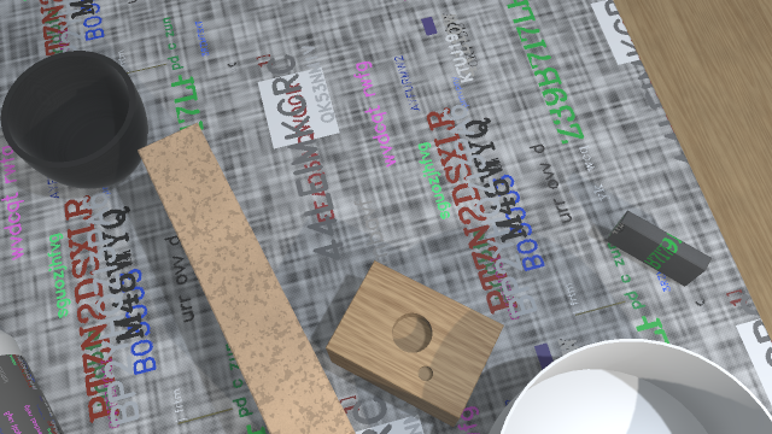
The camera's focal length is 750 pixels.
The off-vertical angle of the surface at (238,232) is 90°.
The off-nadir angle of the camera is 22°.
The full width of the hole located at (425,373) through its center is 0.008m.
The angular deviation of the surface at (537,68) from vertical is 90°.
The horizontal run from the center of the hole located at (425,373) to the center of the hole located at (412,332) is 0.024m.
